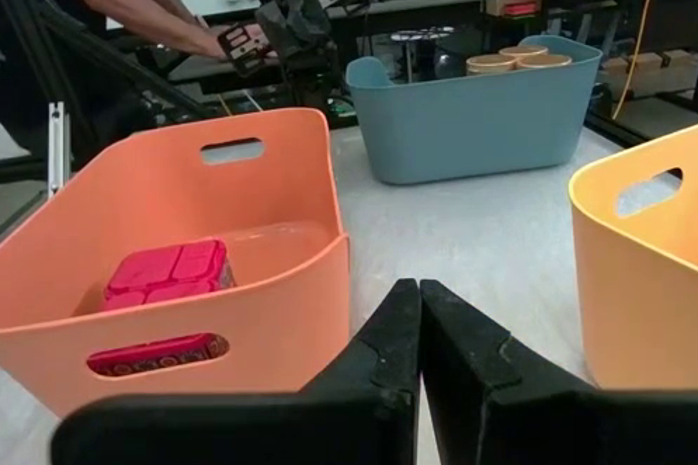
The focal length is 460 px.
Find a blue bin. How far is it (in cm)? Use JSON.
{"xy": [481, 125], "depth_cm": 46.1}
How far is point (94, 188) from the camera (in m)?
0.34
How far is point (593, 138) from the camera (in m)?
0.59
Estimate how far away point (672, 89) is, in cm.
343.2
